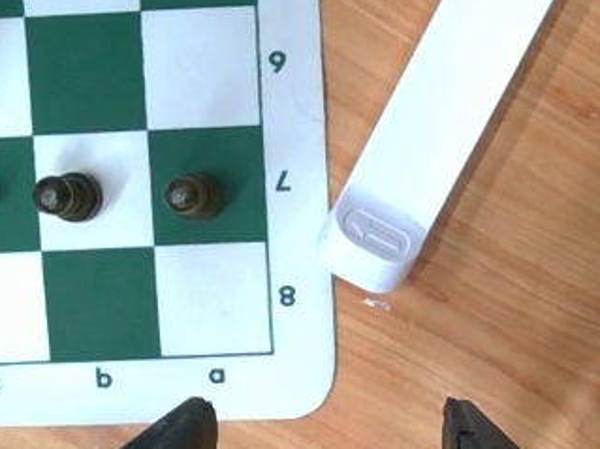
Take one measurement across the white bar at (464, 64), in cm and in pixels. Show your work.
Physical span ≈ 2.8 cm
Edge pixels: (422, 42), (507, 87)
Span in pixels = √((507 - 422)² + (87 - 42)²) = 96 px
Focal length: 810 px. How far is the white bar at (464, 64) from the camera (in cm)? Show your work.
Depth = focal length × physical span / span in pixels = 810 × 2.8 / 96 = 23.6 cm
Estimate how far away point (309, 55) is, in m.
0.254
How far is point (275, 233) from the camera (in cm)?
26.1
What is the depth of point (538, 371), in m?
0.268
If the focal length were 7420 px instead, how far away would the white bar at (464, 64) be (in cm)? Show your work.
Depth = focal length × physical span / span in pixels = 7420 × 2.8 / 96 = 216.4 cm
